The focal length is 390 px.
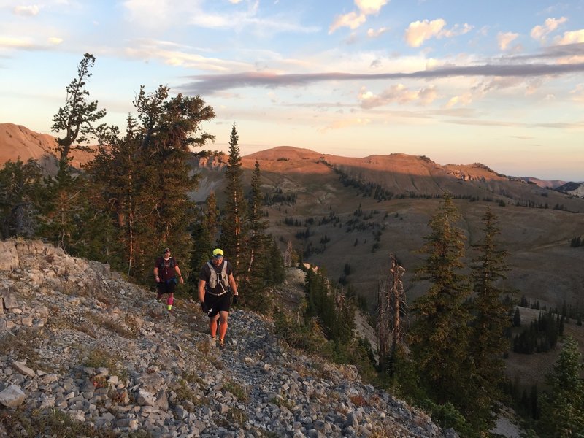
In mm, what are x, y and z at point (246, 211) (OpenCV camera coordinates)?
(-4940, -830, 41969)

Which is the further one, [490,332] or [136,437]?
[490,332]

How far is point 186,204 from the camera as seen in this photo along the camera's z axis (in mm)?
33750

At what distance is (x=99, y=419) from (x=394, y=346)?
79.8 feet

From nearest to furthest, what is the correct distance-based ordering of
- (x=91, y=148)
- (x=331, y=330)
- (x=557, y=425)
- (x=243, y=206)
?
(x=557, y=425) < (x=91, y=148) < (x=243, y=206) < (x=331, y=330)

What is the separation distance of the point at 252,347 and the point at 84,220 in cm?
1694

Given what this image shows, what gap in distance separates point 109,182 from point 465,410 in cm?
3030

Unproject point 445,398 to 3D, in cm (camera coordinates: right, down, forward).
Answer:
(1013, 1181, 2555)

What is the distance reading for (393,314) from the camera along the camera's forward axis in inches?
1136

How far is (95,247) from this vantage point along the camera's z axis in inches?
970

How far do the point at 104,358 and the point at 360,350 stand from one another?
16536mm

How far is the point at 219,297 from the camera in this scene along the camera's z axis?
40.6ft

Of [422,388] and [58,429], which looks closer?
[58,429]

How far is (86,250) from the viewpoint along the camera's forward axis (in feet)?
77.9

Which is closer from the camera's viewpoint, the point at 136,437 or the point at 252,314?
the point at 136,437

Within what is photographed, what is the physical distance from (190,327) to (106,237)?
15.0 metres

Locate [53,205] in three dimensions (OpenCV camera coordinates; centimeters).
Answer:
(-1402, -79, 2280)

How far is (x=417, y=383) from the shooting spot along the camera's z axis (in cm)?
2262

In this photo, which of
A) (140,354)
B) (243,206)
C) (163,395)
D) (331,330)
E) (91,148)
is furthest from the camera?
(331,330)

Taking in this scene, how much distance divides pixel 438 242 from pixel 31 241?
23363mm

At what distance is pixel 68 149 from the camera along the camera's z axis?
3003cm

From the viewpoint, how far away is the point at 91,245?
2453 cm

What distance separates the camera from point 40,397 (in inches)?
252
